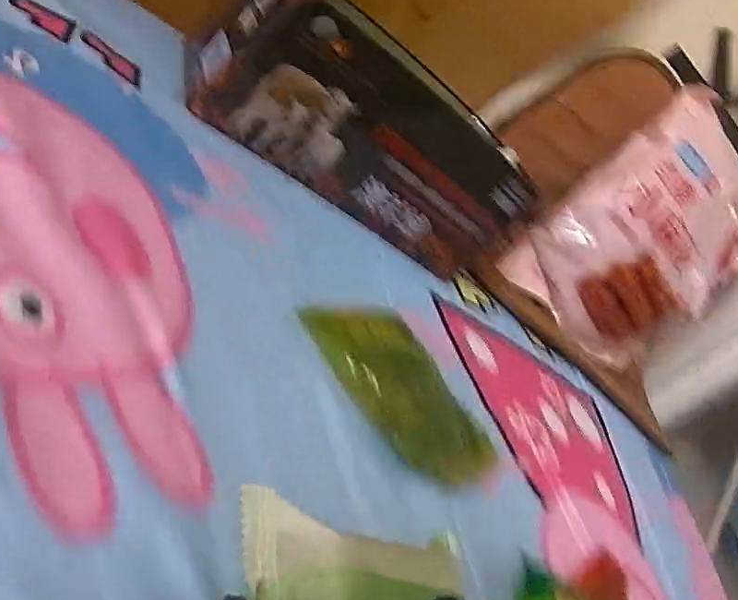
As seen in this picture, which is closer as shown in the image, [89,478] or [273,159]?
[89,478]

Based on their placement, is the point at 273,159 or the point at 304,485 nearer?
the point at 304,485

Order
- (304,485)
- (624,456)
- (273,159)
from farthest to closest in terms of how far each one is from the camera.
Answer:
(624,456) > (273,159) > (304,485)

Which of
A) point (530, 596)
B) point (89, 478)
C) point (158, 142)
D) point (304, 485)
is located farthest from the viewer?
point (158, 142)

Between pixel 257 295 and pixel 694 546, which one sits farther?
pixel 694 546

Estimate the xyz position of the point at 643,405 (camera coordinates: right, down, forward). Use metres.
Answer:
(0.291, 0.102, 0.682)

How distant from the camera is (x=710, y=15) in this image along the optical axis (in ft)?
1.677

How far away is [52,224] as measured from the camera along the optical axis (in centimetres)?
19.1

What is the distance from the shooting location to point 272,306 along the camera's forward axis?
0.256 metres

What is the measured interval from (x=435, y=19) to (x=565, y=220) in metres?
0.190

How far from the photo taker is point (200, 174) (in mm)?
284

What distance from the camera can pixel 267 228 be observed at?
29.6 centimetres

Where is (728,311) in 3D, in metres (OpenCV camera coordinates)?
(0.431, -0.005, 0.753)

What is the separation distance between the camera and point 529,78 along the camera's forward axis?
0.538 metres

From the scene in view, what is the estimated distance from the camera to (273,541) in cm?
16.7

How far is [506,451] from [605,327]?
29.2cm

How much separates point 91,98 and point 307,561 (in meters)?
0.206

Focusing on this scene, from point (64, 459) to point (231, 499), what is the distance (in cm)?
4.9

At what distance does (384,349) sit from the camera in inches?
11.34

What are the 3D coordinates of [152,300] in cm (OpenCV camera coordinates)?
(-6.6, -0.1, 20.6)

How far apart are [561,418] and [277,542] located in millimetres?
308

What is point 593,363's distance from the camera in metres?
0.577

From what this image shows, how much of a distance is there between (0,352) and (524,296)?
45.3 centimetres
